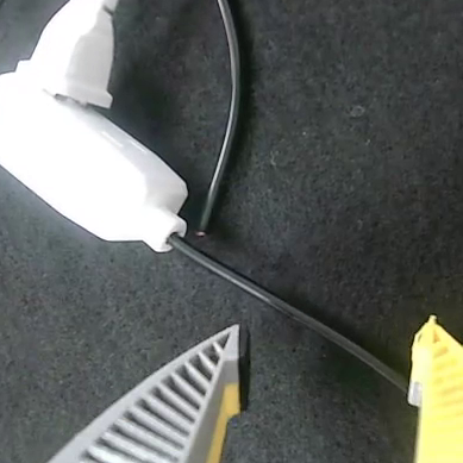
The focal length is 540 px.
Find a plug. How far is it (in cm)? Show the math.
Pixel: (82, 38)
Endpoints: (41, 37), (113, 44)
Span in pixels = sqrt((113 - 41)^2 + (44 - 37)^2) = 72 px
Physical span ≈ 1.7 cm
Depth = focal length * physical span / span in pixels = 540 * 1.7 / 72 = 12.8 cm
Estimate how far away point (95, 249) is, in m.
0.158
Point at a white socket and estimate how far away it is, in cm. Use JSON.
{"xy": [82, 166], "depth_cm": 12.8}
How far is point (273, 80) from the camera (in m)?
0.143
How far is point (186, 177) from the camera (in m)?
0.149
